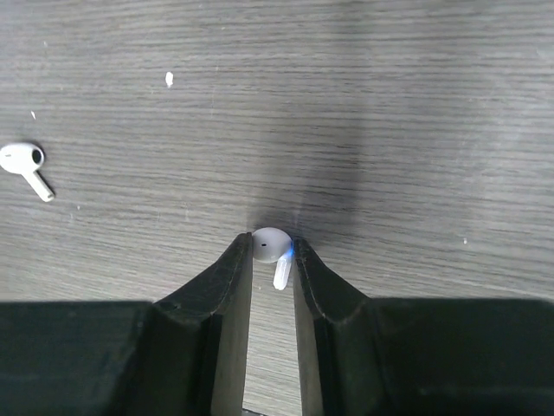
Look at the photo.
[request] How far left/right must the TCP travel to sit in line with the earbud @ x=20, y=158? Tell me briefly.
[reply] Should be 0.122 meters to the left.
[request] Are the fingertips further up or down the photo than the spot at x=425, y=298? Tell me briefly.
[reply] The fingertips are further up in the photo.
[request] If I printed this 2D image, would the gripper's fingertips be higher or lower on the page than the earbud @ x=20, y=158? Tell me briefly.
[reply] In the 2D image, the gripper's fingertips appear lower than the earbud @ x=20, y=158.
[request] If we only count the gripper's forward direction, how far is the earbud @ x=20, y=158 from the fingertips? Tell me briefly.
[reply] 0.040 meters more.
